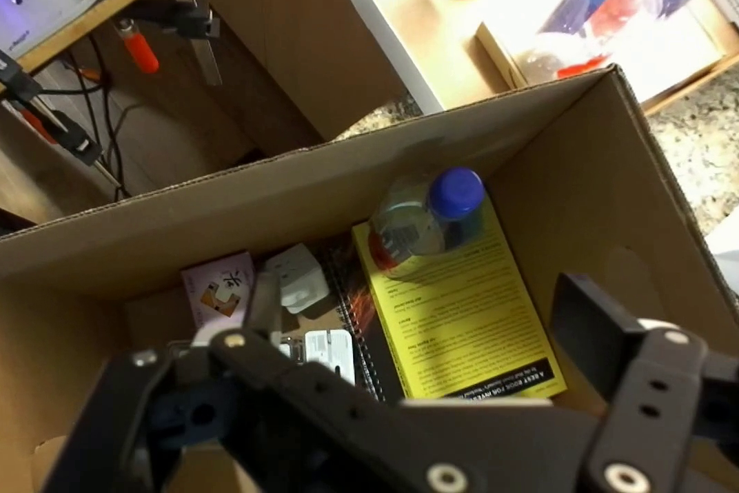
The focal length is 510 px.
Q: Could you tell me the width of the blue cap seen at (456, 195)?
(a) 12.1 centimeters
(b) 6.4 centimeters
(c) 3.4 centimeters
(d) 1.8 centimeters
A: (c)
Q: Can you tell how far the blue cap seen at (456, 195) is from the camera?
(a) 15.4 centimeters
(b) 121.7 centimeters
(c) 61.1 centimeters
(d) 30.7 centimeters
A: (d)
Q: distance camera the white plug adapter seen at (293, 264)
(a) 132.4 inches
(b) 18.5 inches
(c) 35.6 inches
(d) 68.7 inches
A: (b)
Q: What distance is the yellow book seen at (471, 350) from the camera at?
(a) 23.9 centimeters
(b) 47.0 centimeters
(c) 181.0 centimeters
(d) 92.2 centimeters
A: (b)
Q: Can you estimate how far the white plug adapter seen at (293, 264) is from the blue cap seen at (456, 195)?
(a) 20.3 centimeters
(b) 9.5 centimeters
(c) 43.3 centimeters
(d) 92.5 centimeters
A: (a)
